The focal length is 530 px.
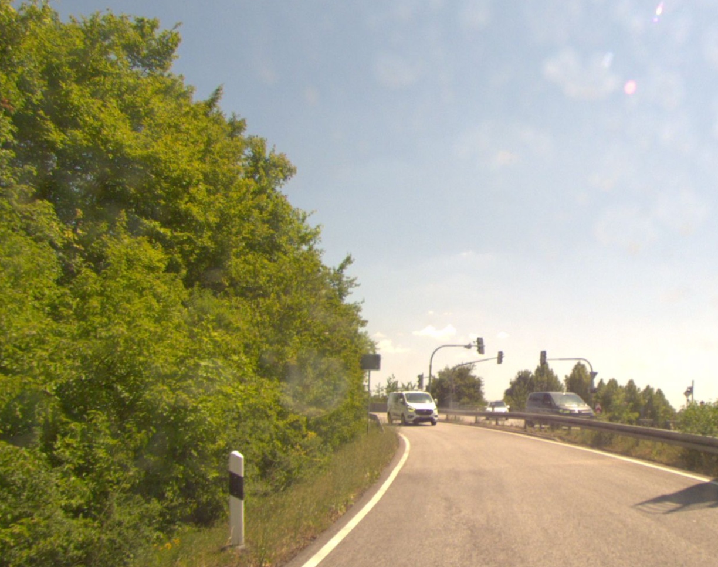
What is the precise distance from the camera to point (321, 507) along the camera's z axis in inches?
290

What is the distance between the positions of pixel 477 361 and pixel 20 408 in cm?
5604

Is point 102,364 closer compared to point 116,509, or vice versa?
point 116,509

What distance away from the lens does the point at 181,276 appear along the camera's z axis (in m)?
12.3

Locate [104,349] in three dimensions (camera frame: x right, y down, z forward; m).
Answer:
(-2.36, 0.72, 6.20)

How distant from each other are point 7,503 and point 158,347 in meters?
2.23

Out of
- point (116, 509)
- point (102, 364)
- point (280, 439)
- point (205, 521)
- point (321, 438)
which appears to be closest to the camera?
point (116, 509)

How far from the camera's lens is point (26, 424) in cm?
566

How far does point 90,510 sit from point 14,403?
1459mm

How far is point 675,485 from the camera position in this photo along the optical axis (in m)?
7.68

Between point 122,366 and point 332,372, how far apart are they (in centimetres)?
634

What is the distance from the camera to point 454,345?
40581mm

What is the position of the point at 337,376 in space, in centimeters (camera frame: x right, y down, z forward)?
(-35, 199, 1199)

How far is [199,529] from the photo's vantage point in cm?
747

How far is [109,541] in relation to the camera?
205 inches

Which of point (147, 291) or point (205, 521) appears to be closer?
point (205, 521)

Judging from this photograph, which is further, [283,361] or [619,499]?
[283,361]

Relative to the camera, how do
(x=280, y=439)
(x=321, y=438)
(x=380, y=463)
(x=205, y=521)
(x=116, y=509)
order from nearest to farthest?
(x=116, y=509)
(x=205, y=521)
(x=280, y=439)
(x=380, y=463)
(x=321, y=438)

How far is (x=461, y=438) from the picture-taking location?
800 inches

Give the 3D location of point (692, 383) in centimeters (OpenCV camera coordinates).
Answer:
(2542, 693, 3553)

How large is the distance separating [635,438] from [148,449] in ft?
34.4

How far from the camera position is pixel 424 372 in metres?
41.2

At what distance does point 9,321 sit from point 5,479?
1.59m
